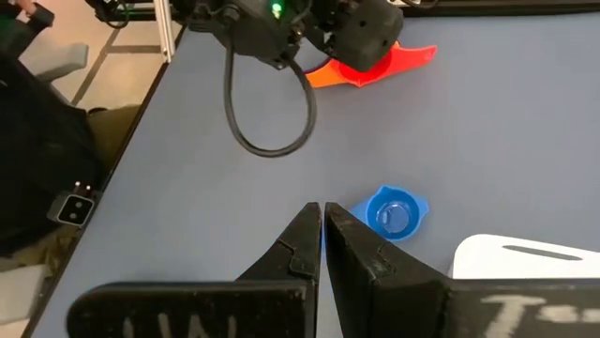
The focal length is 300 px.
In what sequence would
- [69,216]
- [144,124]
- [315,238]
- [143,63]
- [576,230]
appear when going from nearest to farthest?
1. [315,238]
2. [576,230]
3. [69,216]
4. [144,124]
5. [143,63]

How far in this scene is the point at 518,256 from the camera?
26.3cm

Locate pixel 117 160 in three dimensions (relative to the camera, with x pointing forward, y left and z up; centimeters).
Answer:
(54.1, 31.4, 1.7)

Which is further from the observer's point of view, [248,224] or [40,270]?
[40,270]

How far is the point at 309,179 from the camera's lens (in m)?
0.42

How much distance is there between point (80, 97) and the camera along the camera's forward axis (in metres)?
2.04

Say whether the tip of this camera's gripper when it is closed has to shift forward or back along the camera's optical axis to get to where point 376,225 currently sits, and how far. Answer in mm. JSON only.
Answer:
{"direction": "forward", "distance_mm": 252}

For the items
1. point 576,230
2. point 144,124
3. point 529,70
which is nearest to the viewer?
point 576,230

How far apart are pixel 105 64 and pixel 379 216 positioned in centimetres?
235.4

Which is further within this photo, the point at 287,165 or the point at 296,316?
the point at 287,165

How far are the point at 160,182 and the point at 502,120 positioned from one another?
496mm

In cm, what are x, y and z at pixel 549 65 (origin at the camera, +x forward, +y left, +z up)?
(38.6, -32.4, 13.2)

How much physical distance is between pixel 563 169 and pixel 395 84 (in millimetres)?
225

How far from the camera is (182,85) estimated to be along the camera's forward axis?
56.6 centimetres

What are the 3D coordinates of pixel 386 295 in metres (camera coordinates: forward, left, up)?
(0.056, -0.017, -0.023)

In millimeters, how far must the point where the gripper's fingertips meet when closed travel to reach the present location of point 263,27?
164

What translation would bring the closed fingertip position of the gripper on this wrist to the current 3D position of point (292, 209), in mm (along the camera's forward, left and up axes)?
(306, 14, -36)

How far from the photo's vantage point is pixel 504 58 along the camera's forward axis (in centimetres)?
40.7

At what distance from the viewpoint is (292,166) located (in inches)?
17.30

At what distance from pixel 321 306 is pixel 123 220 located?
340 mm

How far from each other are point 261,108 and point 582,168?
418 millimetres

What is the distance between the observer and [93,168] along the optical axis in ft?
1.84

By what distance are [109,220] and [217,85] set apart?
286 mm

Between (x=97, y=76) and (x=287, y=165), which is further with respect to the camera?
(x=97, y=76)

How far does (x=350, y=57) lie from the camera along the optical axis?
30.4cm

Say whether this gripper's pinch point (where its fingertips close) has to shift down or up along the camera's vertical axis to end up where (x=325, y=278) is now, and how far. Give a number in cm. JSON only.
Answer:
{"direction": "down", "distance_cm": 11.4}

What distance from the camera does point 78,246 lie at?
493mm
